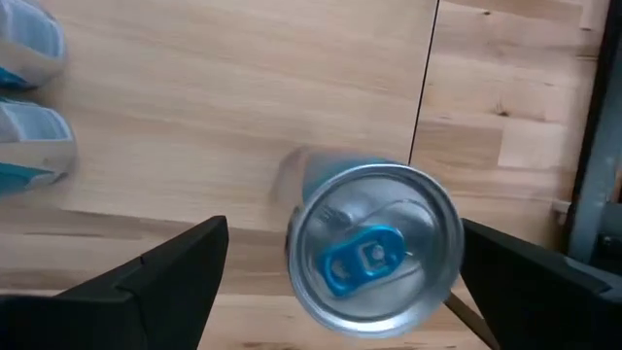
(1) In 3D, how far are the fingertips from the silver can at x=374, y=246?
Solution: 1.9 centimetres
